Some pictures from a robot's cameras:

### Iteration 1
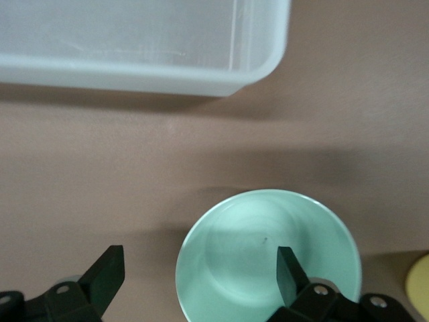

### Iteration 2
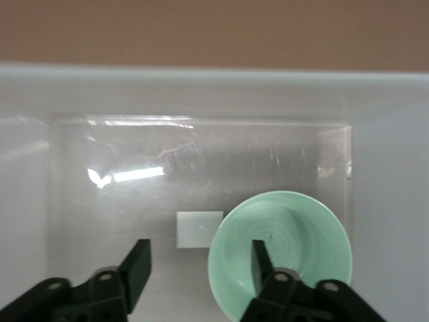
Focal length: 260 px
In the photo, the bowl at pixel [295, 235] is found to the right of the gripper.
